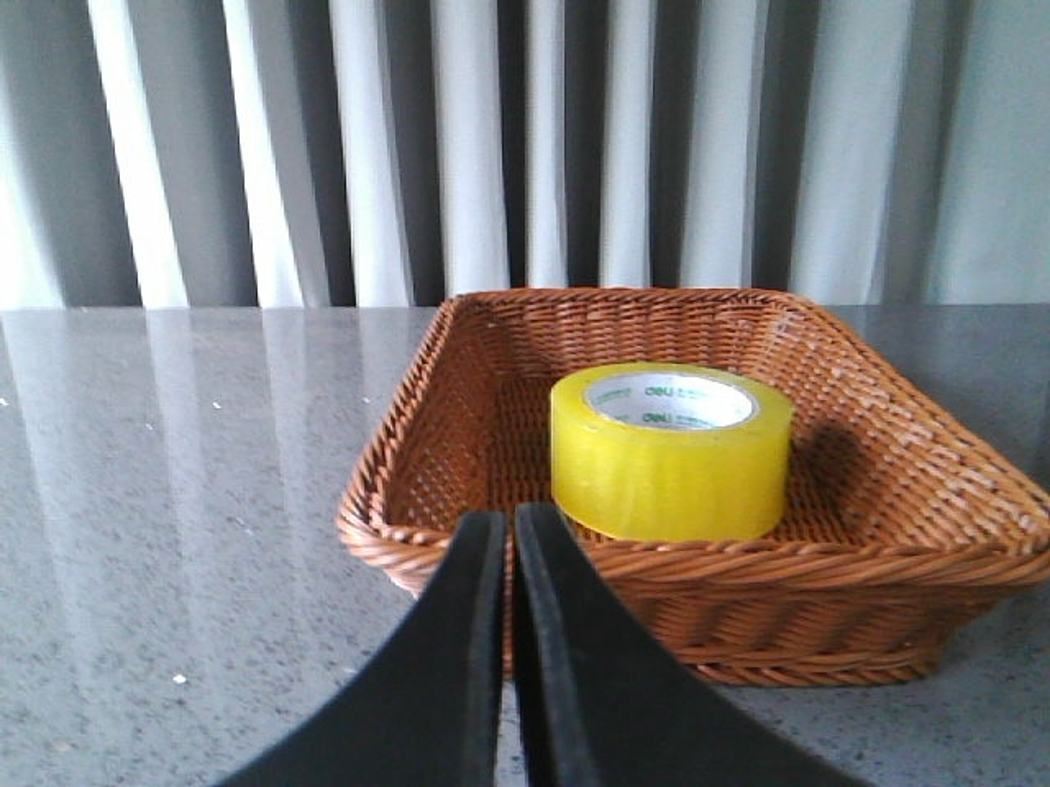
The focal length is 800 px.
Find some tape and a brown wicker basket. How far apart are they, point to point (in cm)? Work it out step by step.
Tape: pixel (668, 451), depth: about 32.9 cm
Brown wicker basket: pixel (913, 528), depth: about 32.7 cm
Gap in the image plane: about 10.2 cm
Depth gap = 32.9 - 32.7 = 0.2 cm
Straight-line distance = sqrt(gap in the image plane^2 + depth gap^2) = sqrt(10.2^2 + 0.2^2) = 10.2 cm
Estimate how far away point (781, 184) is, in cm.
75.6
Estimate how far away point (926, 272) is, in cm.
77.0
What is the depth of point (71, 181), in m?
0.752
